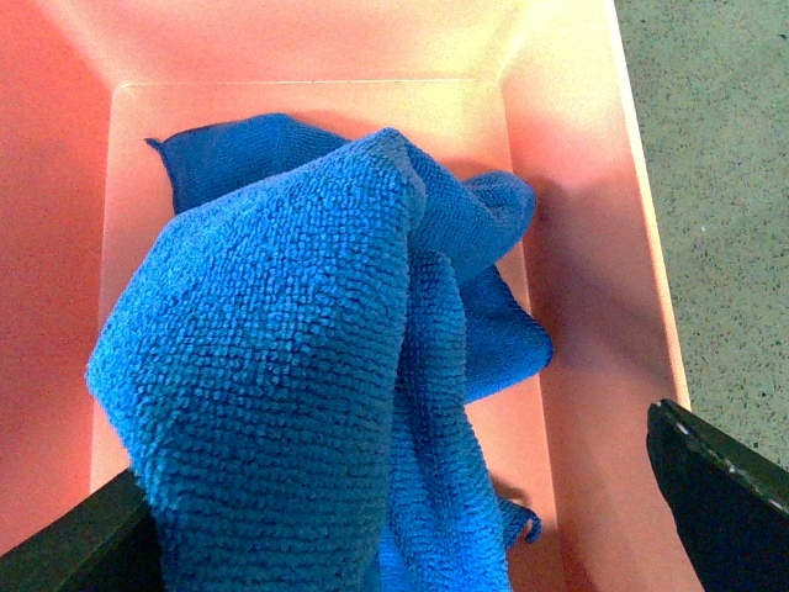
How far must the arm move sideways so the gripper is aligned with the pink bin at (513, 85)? Around 5.4 centimeters right.
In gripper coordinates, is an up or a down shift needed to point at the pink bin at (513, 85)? The gripper should go up.
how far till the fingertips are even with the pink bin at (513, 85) Approx. 20.4 centimeters.
